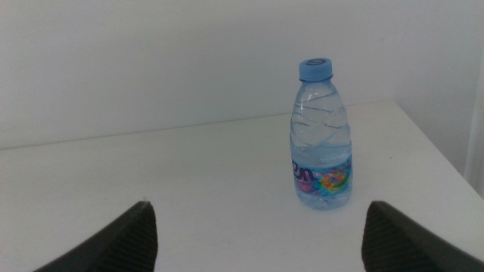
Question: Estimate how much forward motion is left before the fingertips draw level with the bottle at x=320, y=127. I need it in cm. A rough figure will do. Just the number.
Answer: 21

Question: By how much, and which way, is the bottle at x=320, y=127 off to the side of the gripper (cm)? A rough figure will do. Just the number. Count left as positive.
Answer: -7

